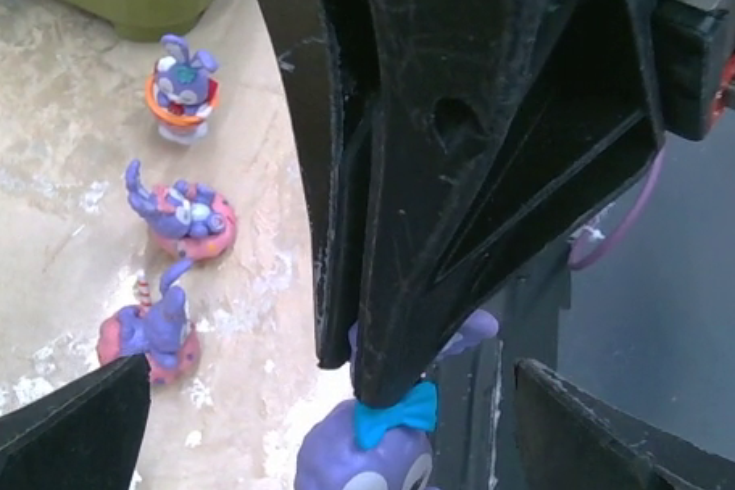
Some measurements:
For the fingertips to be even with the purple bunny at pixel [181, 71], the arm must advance 0.309 metres.
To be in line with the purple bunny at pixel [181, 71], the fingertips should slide 0.114 metres to the left.
